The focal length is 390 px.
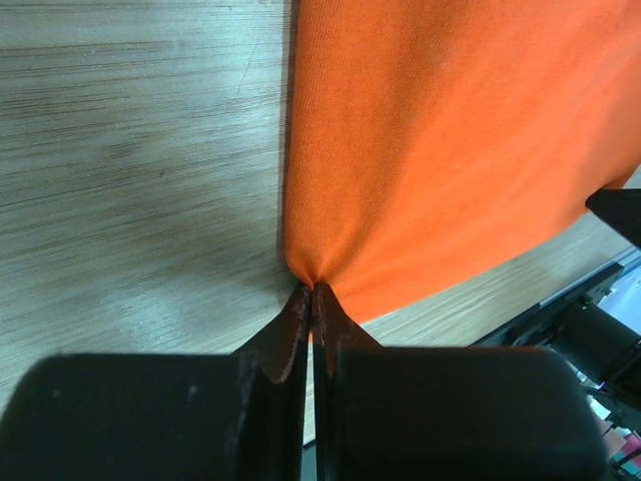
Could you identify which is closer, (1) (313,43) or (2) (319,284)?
(1) (313,43)

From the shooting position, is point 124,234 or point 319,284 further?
point 319,284

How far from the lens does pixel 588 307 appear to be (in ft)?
1.273

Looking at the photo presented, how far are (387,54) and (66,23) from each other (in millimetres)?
76

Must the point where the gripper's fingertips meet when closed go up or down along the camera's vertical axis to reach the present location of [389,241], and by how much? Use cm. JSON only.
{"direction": "up", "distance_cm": 1.9}

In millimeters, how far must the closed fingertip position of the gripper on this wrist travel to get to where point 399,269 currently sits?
46

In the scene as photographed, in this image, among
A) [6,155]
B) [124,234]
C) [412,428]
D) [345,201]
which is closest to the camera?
[412,428]

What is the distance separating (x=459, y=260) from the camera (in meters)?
0.206

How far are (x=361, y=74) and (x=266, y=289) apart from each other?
7.7cm

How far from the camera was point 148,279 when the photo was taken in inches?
4.33

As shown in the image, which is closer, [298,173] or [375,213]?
[298,173]

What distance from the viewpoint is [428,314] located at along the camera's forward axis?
0.235 meters

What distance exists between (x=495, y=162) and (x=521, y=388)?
157 millimetres

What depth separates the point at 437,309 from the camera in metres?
0.238

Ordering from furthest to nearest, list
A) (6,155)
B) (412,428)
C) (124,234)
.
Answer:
(124,234) > (6,155) > (412,428)

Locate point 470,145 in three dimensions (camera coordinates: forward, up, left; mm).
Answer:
(153, 38, -58)

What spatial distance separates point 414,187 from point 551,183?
0.376 ft

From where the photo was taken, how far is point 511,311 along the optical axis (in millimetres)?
330

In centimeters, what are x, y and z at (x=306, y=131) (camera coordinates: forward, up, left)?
(10.9, 3.1, 0.4)

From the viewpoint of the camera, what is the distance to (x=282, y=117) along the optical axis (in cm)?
10.4

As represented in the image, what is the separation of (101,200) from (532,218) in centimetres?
22.3

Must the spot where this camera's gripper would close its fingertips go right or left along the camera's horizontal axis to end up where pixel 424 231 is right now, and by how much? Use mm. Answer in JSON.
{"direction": "right", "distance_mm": 48}

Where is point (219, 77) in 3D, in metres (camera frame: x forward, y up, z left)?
(0.089, 0.038, 0.023)

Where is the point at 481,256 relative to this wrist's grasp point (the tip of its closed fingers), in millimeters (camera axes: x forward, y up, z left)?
(71, 11, -93)

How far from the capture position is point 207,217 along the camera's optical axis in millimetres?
109

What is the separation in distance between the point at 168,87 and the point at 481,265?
19.6cm

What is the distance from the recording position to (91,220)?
0.301 feet
